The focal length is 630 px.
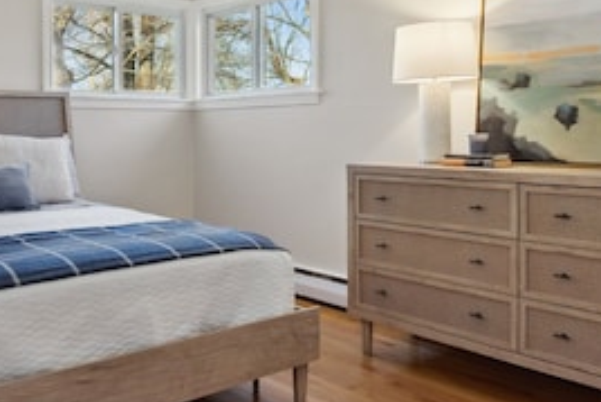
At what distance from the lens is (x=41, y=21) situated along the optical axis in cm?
390

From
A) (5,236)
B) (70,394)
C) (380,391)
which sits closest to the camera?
(70,394)

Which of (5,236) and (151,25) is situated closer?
(5,236)

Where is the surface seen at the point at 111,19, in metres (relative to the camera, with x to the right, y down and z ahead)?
(-1.40, -1.35, 4.42)

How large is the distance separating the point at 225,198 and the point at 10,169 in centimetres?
194

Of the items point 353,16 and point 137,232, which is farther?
point 353,16

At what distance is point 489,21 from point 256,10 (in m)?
1.83

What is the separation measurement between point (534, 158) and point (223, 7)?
8.26 ft

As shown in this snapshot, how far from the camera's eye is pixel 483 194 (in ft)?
9.32

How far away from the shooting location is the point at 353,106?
3.90 metres

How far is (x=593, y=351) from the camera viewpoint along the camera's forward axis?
2.62 metres

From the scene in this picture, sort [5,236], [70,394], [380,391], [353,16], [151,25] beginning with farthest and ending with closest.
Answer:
1. [151,25]
2. [353,16]
3. [380,391]
4. [5,236]
5. [70,394]

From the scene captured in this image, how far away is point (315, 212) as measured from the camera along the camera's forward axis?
4.18 meters

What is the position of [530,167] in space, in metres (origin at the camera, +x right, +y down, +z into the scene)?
(0.98, -0.17, 3.11)

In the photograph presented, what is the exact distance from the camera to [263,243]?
8.32 ft

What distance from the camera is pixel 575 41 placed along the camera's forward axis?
9.92ft

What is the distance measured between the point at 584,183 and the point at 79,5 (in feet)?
10.9

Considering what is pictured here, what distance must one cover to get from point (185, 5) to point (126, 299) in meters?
3.34

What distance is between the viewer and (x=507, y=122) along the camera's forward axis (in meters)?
3.24

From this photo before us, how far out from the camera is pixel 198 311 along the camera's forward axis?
7.39 feet

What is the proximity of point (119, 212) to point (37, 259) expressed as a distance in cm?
115

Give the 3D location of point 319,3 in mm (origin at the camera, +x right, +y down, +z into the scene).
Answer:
(100, -1243, 3980)

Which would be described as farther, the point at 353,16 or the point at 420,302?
the point at 353,16
